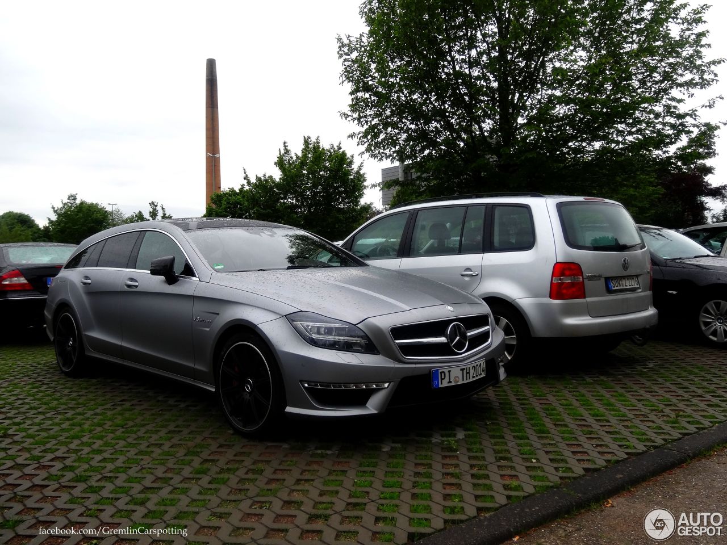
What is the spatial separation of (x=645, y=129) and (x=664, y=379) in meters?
9.89

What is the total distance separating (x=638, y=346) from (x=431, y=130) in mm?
8543

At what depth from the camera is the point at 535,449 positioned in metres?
3.98

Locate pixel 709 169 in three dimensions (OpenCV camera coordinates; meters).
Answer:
(23.26, -6.94, 42.06)

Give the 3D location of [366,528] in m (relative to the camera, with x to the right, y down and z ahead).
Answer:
(0.01, 1.20, 2.93)

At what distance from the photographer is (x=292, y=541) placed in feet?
9.26

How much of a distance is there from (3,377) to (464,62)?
1179 centimetres

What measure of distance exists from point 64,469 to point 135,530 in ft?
3.57

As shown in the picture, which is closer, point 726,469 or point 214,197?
point 726,469

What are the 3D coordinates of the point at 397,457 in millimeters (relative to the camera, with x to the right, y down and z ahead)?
(213, 1146, 3873)

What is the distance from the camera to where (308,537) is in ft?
9.39

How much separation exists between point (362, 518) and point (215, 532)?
2.28ft

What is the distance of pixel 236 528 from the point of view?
2.96 metres

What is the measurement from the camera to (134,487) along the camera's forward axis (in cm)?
345

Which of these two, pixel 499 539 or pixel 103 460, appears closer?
pixel 499 539

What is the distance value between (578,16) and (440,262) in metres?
9.61

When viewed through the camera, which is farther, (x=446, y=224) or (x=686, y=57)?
(x=686, y=57)

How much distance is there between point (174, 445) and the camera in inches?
163

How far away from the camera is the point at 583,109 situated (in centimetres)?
1305

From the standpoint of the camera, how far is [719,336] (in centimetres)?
745

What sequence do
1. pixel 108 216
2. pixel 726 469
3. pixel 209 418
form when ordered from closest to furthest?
pixel 726 469, pixel 209 418, pixel 108 216

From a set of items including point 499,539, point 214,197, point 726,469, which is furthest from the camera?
point 214,197

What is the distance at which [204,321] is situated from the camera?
177 inches
